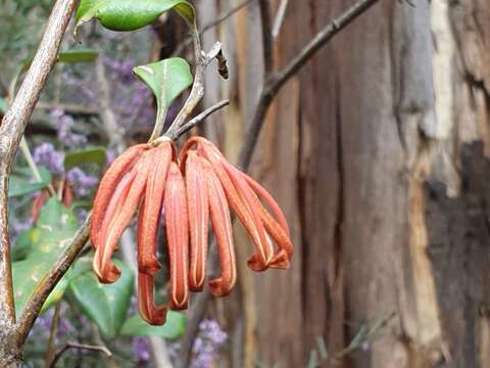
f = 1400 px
Before I do anything, I need to know how wide the thin twig at (50, 281) is. In m, please.
0.002 meters

depth of the thin twig at (50, 281)
[A] 0.326 meters
[B] 0.216 meters
B

Please tell me the depth of the reddish orange petal at (177, 237) as seen from the camera.
[A] 0.220 meters
[B] 0.322 meters
A

Give me a length estimate for the reddish orange petal at (177, 237). In m, please.
0.023 meters

Measure the width of the reddish orange petal at (177, 237) from the image. In m, please.
0.003 meters

what depth is the green leaf at (44, 253) at
[A] 0.325 meters
[B] 0.156 meters
A

